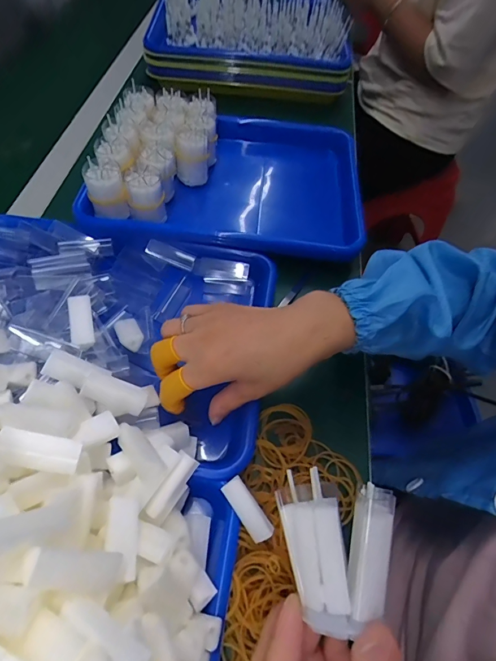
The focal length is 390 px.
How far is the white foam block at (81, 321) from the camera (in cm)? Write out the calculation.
Edges: (78, 295), (84, 349)
Real size ≈ 4.5 cm
Apparent size = √((84 - 78)² + (349 - 295)²) = 54 px
Distance from the camera = focal length · real size / apparent size = 390 · 4.5 / 54 = 32.5 cm
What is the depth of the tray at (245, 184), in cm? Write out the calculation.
Edges: (74, 200), (366, 233)
Real size ≈ 37.9 cm
Apparent size = √((366 - 74)² + (233 - 200)²) = 294 px
Distance from the camera = focal length · real size / apparent size = 390 · 37.9 / 294 = 50.3 cm
